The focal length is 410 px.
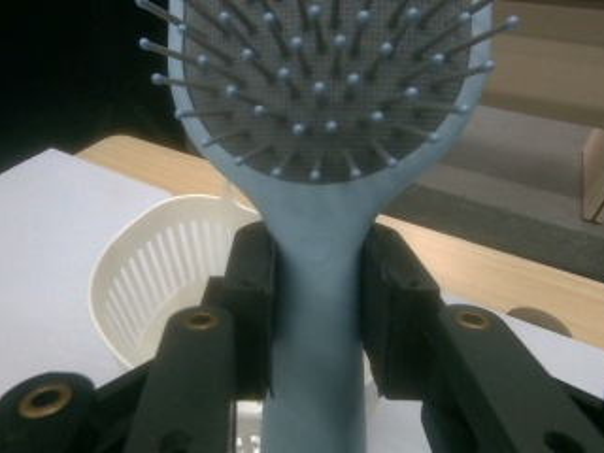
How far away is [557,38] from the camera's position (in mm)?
1273

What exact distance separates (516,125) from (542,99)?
0.724 m

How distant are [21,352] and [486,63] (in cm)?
33.1

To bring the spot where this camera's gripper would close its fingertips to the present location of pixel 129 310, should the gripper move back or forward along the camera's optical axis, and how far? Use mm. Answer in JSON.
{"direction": "forward", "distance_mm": 127}

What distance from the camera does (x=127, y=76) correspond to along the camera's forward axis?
55.41 inches

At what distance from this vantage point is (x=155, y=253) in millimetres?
254

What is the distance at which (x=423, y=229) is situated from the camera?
43.0 centimetres

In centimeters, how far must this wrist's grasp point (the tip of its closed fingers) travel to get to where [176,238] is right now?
17.3

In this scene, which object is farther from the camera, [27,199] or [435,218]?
[435,218]

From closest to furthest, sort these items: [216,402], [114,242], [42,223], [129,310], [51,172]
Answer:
[216,402], [114,242], [129,310], [42,223], [51,172]

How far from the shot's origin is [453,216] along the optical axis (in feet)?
5.020

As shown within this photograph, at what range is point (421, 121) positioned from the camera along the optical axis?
85 millimetres

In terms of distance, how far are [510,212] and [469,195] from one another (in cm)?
15.7

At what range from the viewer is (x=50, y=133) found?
120.0 cm

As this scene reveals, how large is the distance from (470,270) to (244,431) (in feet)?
0.953

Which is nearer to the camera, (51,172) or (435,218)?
(51,172)

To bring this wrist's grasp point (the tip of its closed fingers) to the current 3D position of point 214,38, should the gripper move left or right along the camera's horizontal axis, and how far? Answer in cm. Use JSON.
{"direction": "left", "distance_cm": 2.0}

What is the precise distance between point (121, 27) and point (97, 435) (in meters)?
1.544

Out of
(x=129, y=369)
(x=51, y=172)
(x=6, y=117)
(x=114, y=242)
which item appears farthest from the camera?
(x=6, y=117)

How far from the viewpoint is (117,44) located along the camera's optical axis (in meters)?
1.325

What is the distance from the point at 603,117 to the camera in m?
1.339

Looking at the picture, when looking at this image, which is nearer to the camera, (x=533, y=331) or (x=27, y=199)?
(x=533, y=331)

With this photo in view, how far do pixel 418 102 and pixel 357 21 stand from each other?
0.020m

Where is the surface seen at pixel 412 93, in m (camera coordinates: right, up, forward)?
(0.021, 0.026, 0.081)

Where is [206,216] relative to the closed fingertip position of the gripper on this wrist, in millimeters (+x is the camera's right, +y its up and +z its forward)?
(-63, 13, 148)

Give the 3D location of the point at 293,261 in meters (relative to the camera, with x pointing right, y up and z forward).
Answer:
(-0.002, -0.008, 0.091)

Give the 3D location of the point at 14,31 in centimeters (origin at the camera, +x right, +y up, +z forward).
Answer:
(-75.1, 51.1, 101.8)
